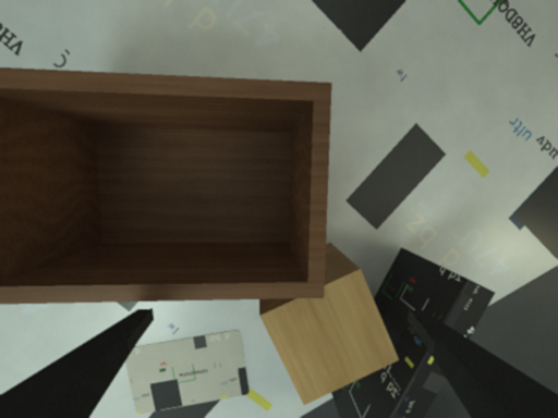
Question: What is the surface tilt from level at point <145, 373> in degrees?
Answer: 0

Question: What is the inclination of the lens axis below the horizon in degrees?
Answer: 82

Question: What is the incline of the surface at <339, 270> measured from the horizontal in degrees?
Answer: 90

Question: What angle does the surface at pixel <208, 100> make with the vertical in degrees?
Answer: 1

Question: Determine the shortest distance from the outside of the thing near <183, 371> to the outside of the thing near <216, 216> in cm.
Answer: 6

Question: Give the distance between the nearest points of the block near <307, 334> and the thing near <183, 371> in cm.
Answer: 3

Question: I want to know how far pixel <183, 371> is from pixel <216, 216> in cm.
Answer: 12

